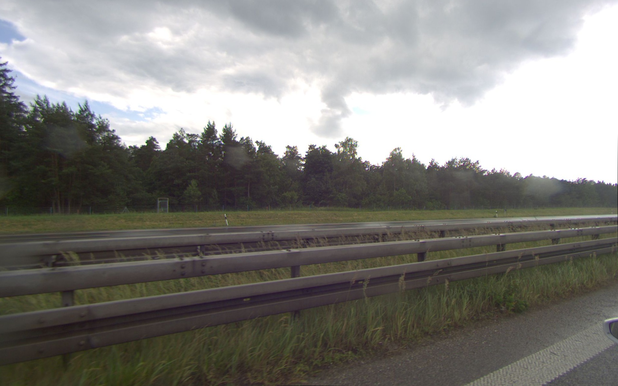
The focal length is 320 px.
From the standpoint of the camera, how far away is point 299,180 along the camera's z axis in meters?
68.9

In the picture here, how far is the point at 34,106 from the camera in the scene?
36.7 meters

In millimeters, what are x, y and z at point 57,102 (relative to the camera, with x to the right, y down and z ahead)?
(-34327, -12110, 42789)

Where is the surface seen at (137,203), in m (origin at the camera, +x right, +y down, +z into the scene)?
(-25.85, 1.21, 47.12)

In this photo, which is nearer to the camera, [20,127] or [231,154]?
[20,127]

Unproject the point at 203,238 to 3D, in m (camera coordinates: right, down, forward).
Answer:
(-1.75, 0.68, 5.15)

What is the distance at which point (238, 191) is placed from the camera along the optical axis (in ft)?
166

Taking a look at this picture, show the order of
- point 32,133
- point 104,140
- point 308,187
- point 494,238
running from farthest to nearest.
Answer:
point 308,187, point 104,140, point 32,133, point 494,238

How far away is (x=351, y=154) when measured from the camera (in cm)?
6224

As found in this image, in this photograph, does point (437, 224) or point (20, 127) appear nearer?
point (437, 224)

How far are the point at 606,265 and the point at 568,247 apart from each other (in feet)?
3.77

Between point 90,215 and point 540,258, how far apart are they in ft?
112

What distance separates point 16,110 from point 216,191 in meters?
26.4

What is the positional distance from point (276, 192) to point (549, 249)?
54039 mm

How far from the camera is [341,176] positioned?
2420 inches

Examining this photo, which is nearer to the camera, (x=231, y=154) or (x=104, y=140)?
(x=104, y=140)

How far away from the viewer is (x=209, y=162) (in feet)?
163

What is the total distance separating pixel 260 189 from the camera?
1990 inches

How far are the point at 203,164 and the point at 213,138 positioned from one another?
7800 mm

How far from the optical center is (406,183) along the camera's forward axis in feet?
228

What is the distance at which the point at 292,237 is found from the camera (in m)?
5.97

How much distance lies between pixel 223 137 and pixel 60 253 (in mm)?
49632

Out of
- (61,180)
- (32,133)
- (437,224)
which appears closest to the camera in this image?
(437,224)
